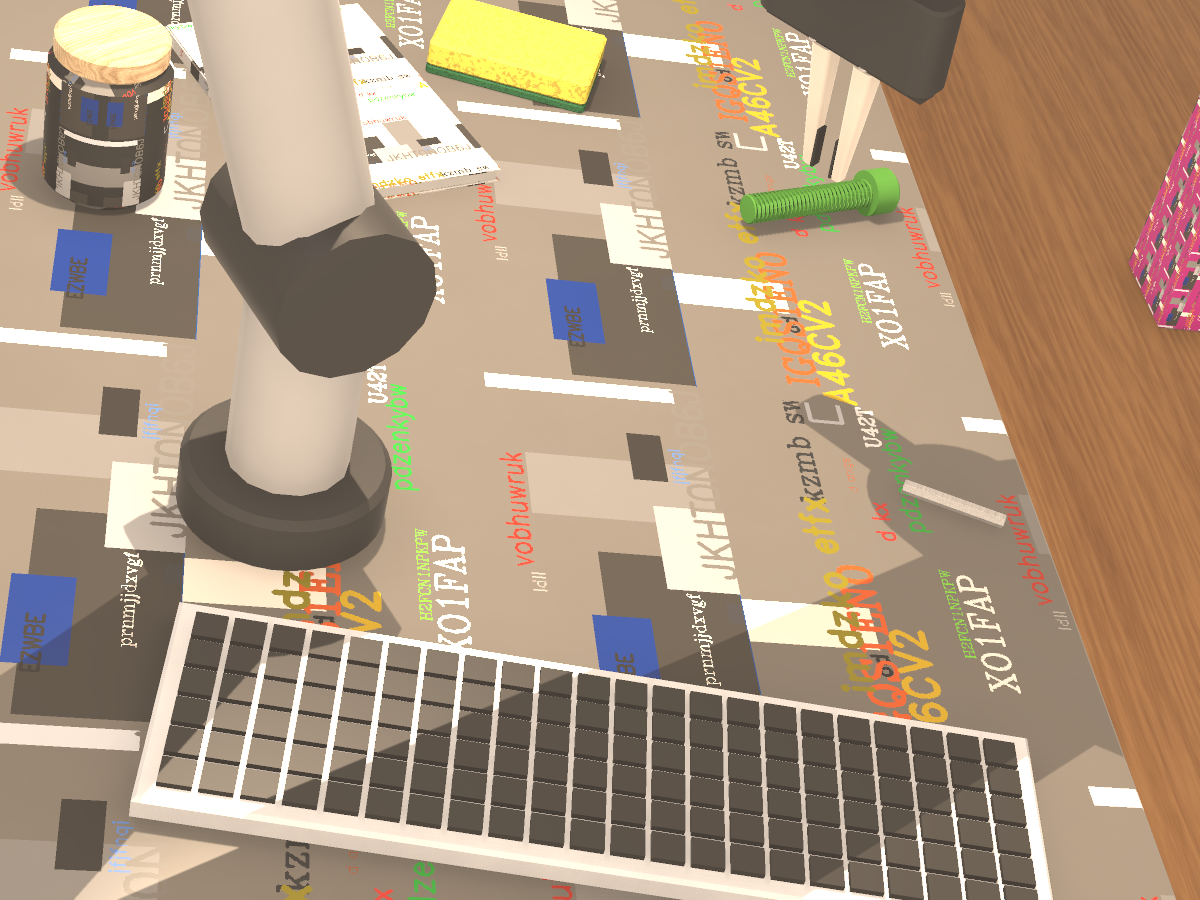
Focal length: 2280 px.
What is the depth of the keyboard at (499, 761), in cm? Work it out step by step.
Physical size ≈ 43.2 cm
Opposite edges: (153, 709), (1043, 845)
Size in pixels = √((1043 - 153)² + (845 - 709)²) = 900 px
Depth = focal length × physical size / size in pixels = 2280 × 43.2 / 900 = 109.4 cm
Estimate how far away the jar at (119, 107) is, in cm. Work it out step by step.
Physical size ≈ 7.3 cm
Opposite edges: (45, 104), (170, 110)
Size in pixels = √((170 - 45)² + (110 - 104)²) = 125 px
Depth = focal length × physical size / size in pixels = 2280 × 7.3 / 125 = 133.2 cm
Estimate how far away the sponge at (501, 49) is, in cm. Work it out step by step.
Physical size ≈ 11.5 cm
Opposite edges: (435, 32), (596, 75)
Size in pixels = √((596 - 435)² + (75 - 32)²) = 167 px
Depth = focal length × physical size / size in pixels = 2280 × 11.5 / 167 = 157.0 cm
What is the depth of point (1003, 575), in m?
1.279
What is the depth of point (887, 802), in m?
1.104
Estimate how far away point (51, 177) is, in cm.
136.5
